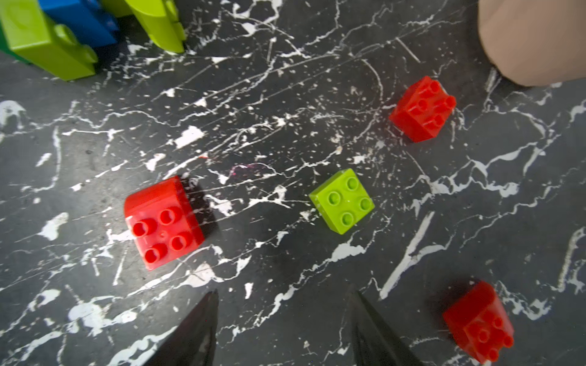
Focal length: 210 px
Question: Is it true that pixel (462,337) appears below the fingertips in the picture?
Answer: Yep

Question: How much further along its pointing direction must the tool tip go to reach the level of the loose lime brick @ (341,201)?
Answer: 6.1 cm

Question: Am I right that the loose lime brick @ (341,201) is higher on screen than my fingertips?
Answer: Yep

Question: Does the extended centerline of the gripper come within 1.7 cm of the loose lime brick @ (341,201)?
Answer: Nope

